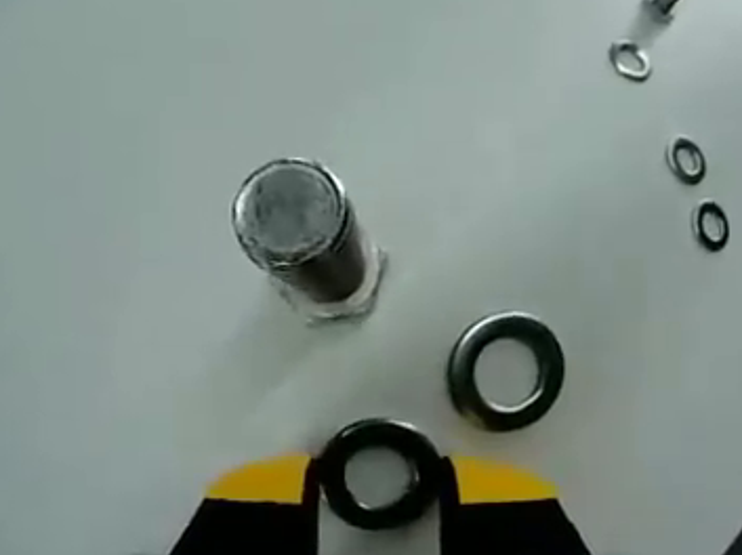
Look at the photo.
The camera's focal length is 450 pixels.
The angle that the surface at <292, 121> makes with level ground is 0°.
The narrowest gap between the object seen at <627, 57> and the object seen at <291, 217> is 12.5 cm.
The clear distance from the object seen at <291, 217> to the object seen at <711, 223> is 11.9 cm.
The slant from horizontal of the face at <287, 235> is 5°.
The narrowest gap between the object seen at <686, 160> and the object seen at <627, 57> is 2.8 cm.
